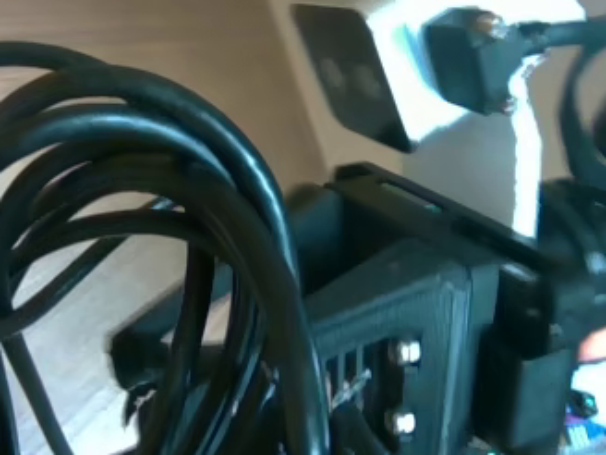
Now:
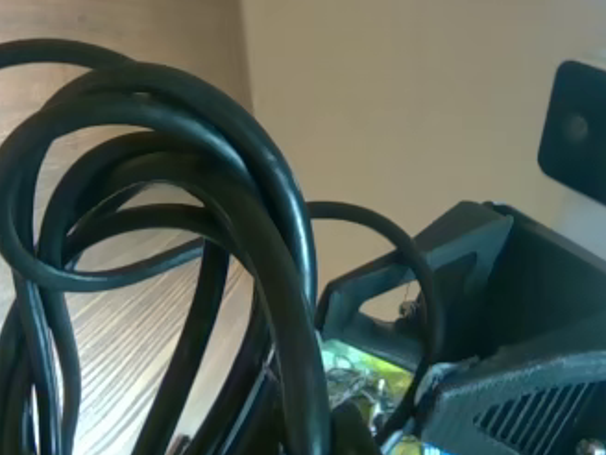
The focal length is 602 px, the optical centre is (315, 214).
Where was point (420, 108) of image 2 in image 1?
hidden
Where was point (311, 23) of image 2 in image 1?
hidden
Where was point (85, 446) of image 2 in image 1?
out of view
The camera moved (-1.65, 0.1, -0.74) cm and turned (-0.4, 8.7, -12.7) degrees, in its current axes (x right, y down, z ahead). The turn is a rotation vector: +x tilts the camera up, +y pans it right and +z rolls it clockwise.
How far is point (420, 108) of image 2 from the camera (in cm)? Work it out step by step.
In image 1: hidden, so can't triangulate
Depth ≈ 88.8 cm
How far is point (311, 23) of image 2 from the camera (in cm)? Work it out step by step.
In image 1: hidden, so can't triangulate
Depth ≈ 88.1 cm
